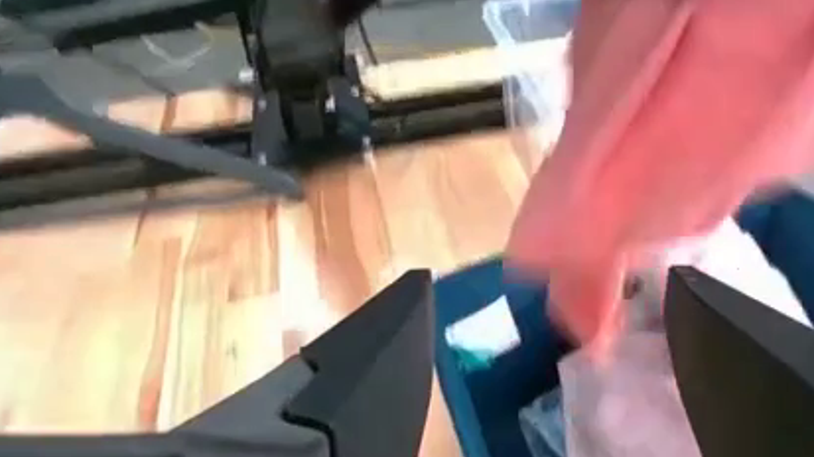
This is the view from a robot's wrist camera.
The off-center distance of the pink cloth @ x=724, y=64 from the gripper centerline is 62 mm right.
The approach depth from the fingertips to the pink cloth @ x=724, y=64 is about 113 mm.
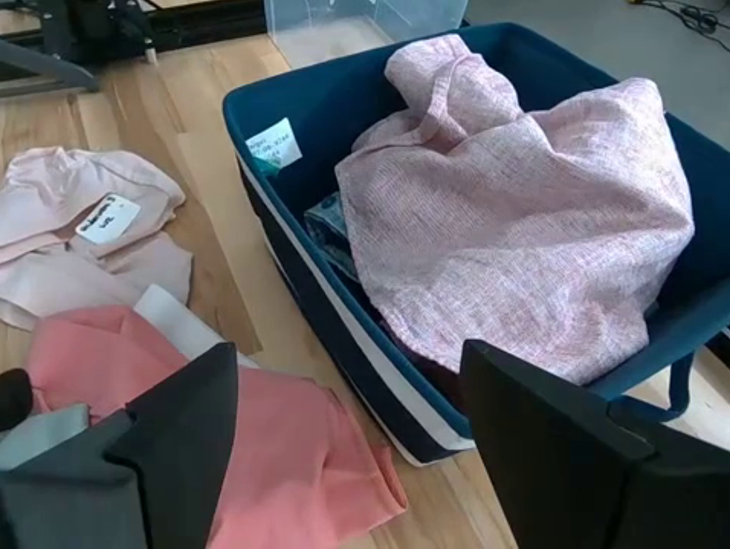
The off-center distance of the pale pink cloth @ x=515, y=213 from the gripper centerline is 114 mm right.
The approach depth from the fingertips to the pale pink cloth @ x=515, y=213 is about 201 mm.
